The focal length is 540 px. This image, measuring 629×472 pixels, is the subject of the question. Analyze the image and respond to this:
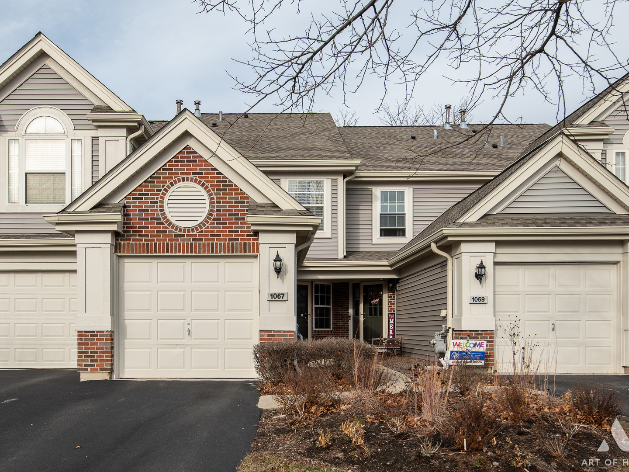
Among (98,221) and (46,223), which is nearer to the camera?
(98,221)

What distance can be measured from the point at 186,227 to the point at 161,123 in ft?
31.8

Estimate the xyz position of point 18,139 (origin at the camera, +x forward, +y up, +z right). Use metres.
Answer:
(13.13, 2.34, -7.20)

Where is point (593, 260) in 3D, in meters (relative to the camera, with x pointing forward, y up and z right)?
(11.55, -0.51, 5.88)

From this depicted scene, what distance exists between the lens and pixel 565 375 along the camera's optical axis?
11289 mm

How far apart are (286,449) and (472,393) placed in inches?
91.2

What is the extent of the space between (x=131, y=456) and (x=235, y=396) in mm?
3047

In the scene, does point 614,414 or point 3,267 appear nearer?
point 614,414

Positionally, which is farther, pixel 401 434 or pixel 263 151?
pixel 263 151

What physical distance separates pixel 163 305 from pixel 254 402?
125 inches

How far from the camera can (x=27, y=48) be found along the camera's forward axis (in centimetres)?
1317

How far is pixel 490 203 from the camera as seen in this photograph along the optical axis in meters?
11.7

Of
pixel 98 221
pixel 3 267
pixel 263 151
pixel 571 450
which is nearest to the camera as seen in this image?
pixel 571 450

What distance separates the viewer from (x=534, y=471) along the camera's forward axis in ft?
16.4

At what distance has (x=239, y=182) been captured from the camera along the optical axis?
10.5m

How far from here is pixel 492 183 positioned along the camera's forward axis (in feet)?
42.5

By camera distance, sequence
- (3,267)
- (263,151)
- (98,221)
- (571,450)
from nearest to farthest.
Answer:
(571,450) → (98,221) → (3,267) → (263,151)

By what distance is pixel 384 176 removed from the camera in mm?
16420

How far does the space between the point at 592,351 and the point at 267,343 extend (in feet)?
23.0

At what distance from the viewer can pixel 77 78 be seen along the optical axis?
1327 centimetres

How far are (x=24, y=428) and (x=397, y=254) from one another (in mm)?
10118

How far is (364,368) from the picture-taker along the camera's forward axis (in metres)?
7.79

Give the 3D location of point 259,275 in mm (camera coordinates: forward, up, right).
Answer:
(10299, -740, -1047)
